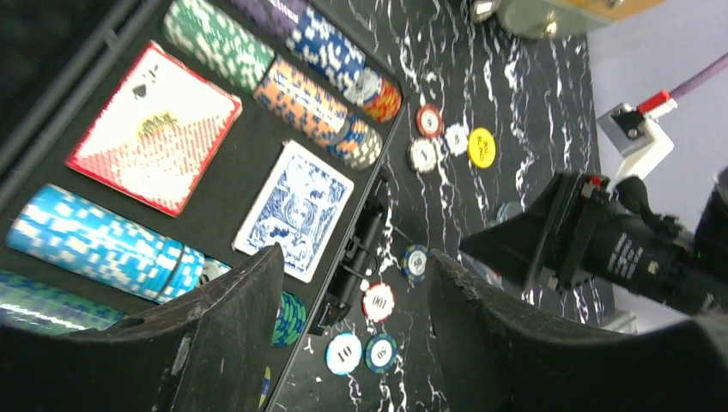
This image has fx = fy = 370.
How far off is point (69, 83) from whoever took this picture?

0.213 m.

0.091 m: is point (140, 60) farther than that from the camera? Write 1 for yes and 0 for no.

1

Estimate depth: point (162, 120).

0.230 m.

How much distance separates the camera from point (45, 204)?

0.195 m.

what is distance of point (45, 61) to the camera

0.212 m.

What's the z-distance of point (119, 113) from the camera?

0.218 m.

